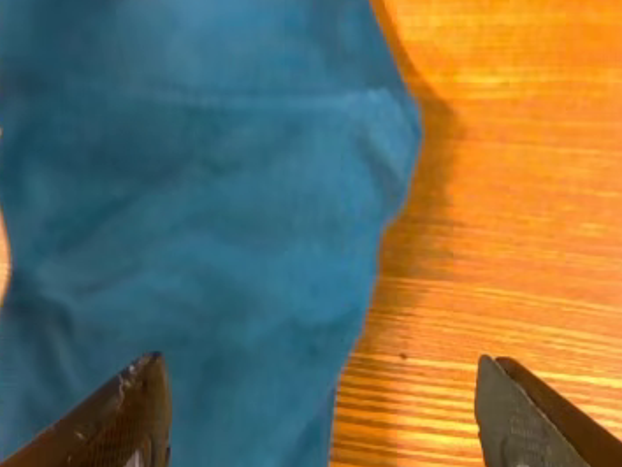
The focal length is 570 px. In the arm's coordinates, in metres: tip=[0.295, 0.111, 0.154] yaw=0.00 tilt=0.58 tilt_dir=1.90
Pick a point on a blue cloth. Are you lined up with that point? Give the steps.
Blue cloth: pixel (202, 111)
Where the gripper would land: (413, 292)
Offset right in the picture ≈ -0.102 m
Offset up in the picture ≈ 0.086 m
Picture right, in the arm's axes = (cos(yaw), sin(yaw)) = (cos(0.00), sin(0.00)) = (1.000, 0.000)
Picture up, in the arm's axes = (-sin(yaw), cos(yaw)) = (0.000, 1.000)
Move = offset right × picture right + offset up × picture up = -0.102 × (1.000, 0.000) + 0.086 × (0.000, 1.000) = (-0.102, 0.086) m
Goal = tip + move = (0.295, 0.111) + (-0.102, 0.086) = (0.193, 0.197) m
Length of the move = √((-0.102)² + 0.086²) = 0.133 m
Lined up (within 0.02 m)? 0.133 ≥ 0.02, so no
